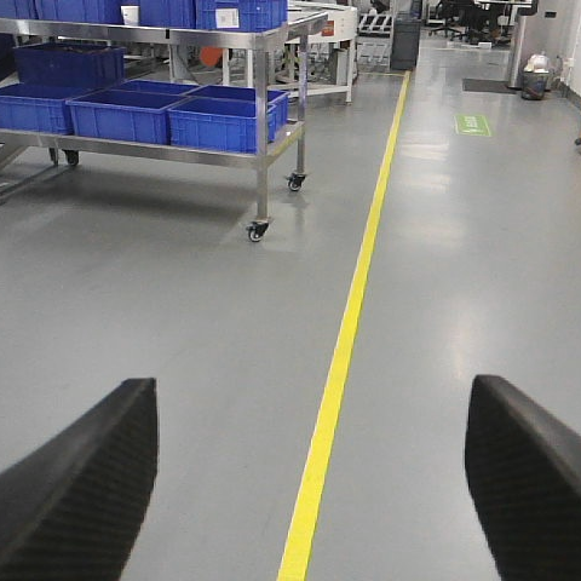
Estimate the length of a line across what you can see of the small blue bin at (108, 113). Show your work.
Actual size ~ 39.3 cm
Endpoints: (71, 110), (167, 119)
Size in pixels = sqrt((167 - 71)**2 + (119 - 110)**2) = 96 px
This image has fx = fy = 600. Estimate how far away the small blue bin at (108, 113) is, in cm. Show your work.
Distance = focal length * actual size / size in pixels = 600 * 39.3 / 96 = 245.6 cm
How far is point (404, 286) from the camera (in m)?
2.466
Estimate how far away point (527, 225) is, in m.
3.119
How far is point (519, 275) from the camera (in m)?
2.607
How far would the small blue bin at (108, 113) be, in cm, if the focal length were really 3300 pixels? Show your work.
Distance = focal length * actual size / size in pixels = 3300 * 39.3 / 96 = 1350.9 cm
